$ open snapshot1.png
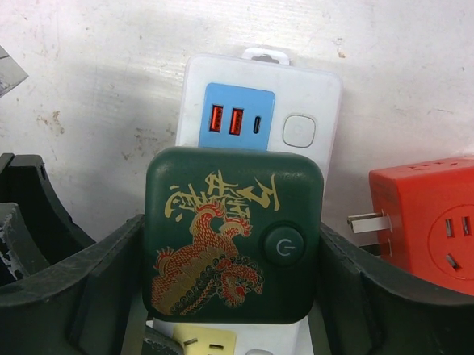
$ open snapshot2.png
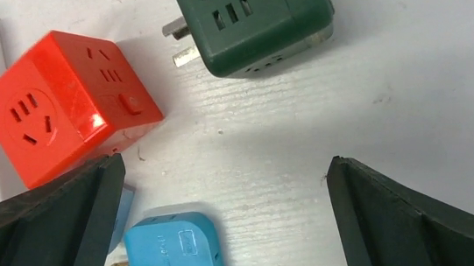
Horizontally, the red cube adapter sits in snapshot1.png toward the right.
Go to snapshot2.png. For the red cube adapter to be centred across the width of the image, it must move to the right.
